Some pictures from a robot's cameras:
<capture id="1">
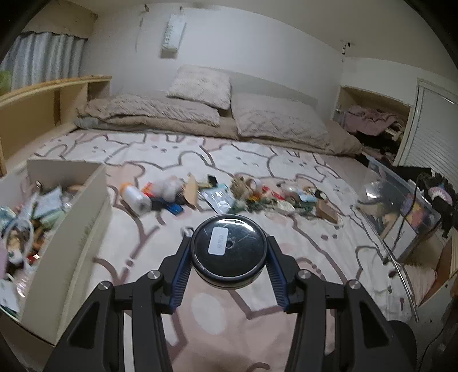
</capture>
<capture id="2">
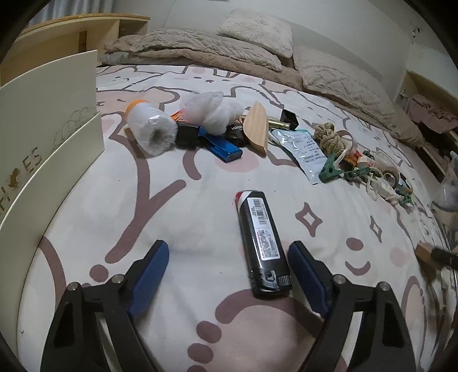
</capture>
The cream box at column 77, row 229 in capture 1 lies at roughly one hundred seventy-two millimetres from the camera.
